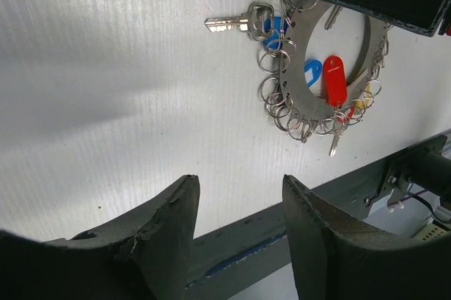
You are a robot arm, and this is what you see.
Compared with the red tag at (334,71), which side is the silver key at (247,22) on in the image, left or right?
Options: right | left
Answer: left
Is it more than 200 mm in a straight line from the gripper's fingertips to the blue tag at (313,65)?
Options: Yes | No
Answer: No
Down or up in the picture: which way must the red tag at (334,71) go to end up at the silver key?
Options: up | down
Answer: up
